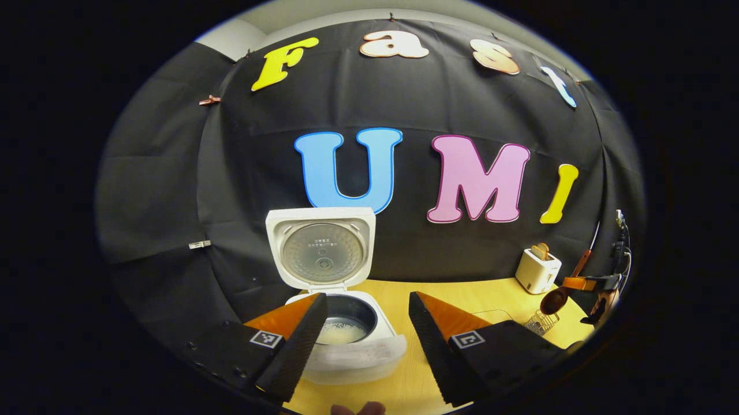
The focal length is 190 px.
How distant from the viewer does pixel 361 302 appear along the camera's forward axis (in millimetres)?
417

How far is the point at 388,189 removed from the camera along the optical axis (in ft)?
1.807

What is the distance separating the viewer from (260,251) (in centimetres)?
72.6

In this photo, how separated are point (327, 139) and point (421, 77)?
0.380 m

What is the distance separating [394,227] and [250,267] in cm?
67.9

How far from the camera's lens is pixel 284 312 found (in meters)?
0.103

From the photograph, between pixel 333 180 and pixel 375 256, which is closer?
pixel 333 180

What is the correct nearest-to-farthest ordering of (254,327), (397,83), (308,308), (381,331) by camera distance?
(254,327), (308,308), (381,331), (397,83)

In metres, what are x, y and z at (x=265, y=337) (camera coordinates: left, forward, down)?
(0.053, 0.062, 0.074)

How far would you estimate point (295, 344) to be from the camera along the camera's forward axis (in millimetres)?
68

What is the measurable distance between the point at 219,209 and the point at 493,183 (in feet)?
3.378

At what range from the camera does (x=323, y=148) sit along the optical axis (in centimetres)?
53.2

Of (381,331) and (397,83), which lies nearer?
(381,331)

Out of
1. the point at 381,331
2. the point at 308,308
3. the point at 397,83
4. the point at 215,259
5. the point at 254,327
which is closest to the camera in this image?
the point at 254,327

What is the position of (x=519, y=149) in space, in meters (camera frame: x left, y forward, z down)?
(-0.489, 0.418, -0.228)

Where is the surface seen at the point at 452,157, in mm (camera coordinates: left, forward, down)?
(-244, 478, -180)

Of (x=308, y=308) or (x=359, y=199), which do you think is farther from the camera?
(x=359, y=199)

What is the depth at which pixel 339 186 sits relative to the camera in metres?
0.572

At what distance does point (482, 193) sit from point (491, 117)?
0.285 metres

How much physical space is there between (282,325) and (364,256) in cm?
37.3

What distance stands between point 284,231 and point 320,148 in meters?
0.320

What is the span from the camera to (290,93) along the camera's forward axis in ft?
1.608

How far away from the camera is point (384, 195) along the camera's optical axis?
55.9cm
